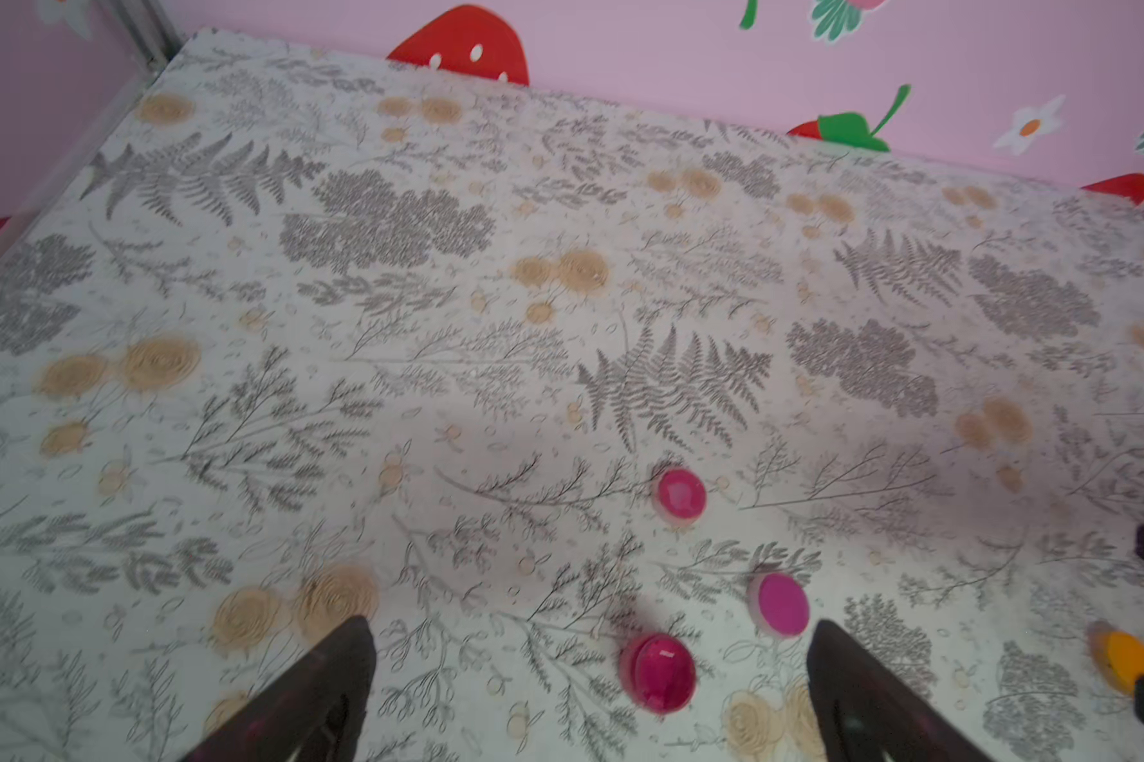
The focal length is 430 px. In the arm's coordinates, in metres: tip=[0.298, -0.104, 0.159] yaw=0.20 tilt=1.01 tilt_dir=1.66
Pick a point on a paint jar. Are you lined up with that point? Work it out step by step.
Paint jar: pixel (654, 663)
Where the gripper would land if lowered vertically: (554, 649)
Offset right in the image ≈ 0.046 m
Offset up in the image ≈ -0.006 m
Image right, in the arm's axes = (cos(yaw), sin(yaw)) = (cos(0.20), sin(0.20)) = (0.980, 0.199)
Image up, in the arm's axes = (-sin(yaw), cos(yaw)) = (-0.199, 0.980)
Move = offset right × image right + offset up × image up = 0.046 × (0.980, 0.199) + (-0.006) × (-0.199, 0.980) = (0.046, 0.003) m
New position = tip + move = (0.298, -0.104) + (0.046, 0.003) = (0.344, -0.101) m
Length of the move = √(0.046² + 0.003²) = 0.046 m
Lined up (within 0.02 m)? 0.046 ≥ 0.02, so no
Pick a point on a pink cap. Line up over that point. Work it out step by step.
Pink cap: pixel (778, 597)
Where the gripper would land if lowered vertically: (554, 649)
Offset right in the image ≈ 0.124 m
Offset up in the image ≈ 0.023 m
Image right, in the arm's axes = (cos(yaw), sin(yaw)) = (cos(0.20), sin(0.20)) = (0.980, 0.199)
Image up, in the arm's axes = (-sin(yaw), cos(yaw)) = (-0.199, 0.980)
Move = offset right × image right + offset up × image up = 0.124 × (0.980, 0.199) + 0.023 × (-0.199, 0.980) = (0.117, 0.047) m
New position = tip + move = (0.298, -0.104) + (0.117, 0.047) = (0.415, -0.057) m
Length of the move = √(0.117² + 0.047²) = 0.126 m
Lined up before the move (within 0.02 m)? 0.126 ≥ 0.02, so no
